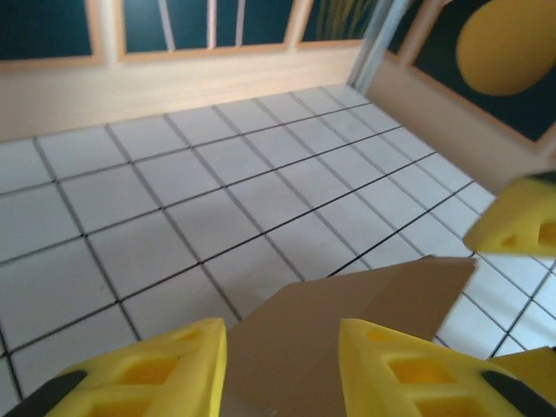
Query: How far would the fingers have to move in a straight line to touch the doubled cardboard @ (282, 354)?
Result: It's 5.7in.
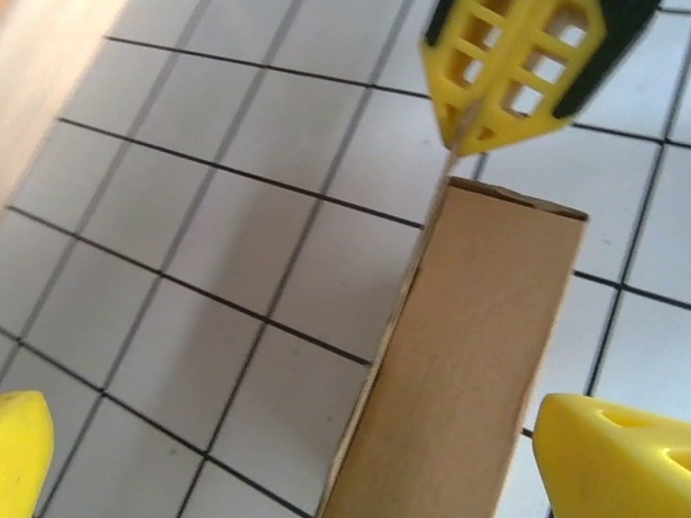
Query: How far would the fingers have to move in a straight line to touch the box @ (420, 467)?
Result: It's 3.9in.
